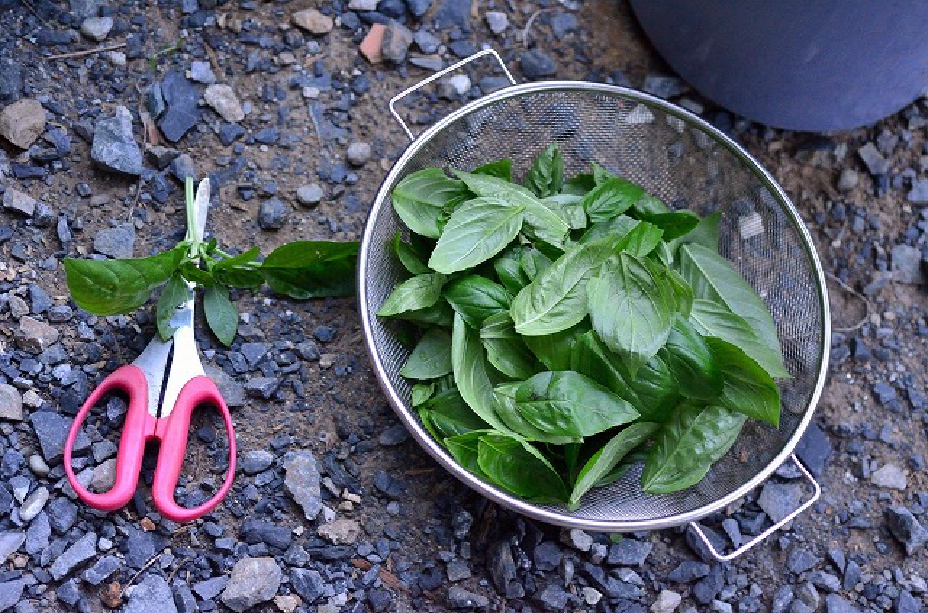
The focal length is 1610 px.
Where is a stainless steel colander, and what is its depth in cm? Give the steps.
Location: (667, 177)
Edges: (432, 77), (819, 490)
Size in the image = sqrt((819 - 432)**2 + (490 - 77)**2) = 566 px
True size ~ 32.3 cm
Depth = focal length * true size / size in the image = 1610 * 32.3 / 566 = 91.9 cm
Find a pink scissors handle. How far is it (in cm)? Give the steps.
Location: (179, 449)
Edges: (174, 520), (202, 376)
Size in the image = sqrt((202 - 174)**2 + (520 - 376)**2) = 147 px
True size ~ 7.5 cm
Depth = focal length * true size / size in the image = 1610 * 7.5 / 147 = 82.1 cm
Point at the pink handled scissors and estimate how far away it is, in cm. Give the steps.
Location: (160, 412)
Edges: (125, 505), (206, 180)
Size in the image = sqrt((206 - 125)**2 + (505 - 180)**2) = 335 px
True size ~ 17.1 cm
Depth = focal length * true size / size in the image = 1610 * 17.1 / 335 = 82.2 cm
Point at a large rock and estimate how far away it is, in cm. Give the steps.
Location: (116, 144)
Edges: (116, 107), (123, 173)
Size in the image = sqrt((123 - 116)**2 + (173 - 107)**2) = 66 px
True size ~ 3.6 cm
Depth = focal length * true size / size in the image = 1610 * 3.6 / 66 = 87.8 cm
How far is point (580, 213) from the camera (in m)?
0.859
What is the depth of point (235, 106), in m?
0.923
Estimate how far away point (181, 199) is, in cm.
89.2
